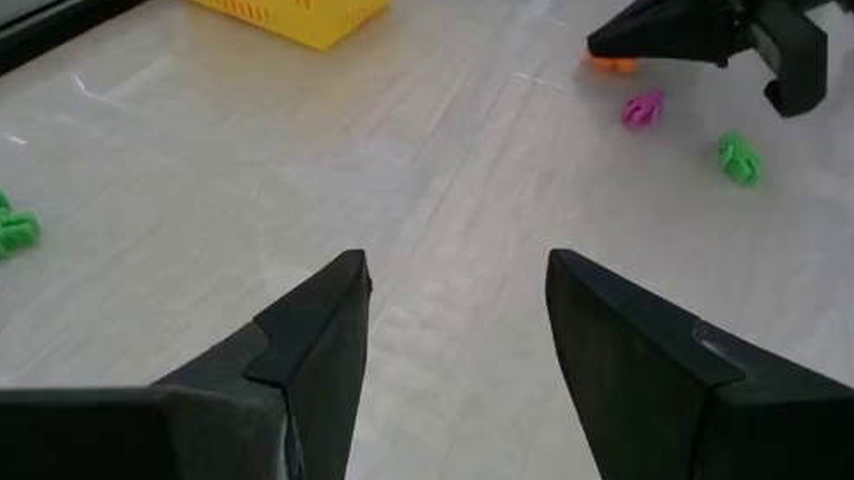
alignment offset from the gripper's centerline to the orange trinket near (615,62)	13.4 centimetres to the right, then 0.0 centimetres up
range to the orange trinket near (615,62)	38.6 centimetres
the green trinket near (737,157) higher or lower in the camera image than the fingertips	higher
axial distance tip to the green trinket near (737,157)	20.4 centimetres
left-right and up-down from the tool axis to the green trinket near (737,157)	17.7 centimetres to the right, then 4.0 centimetres down
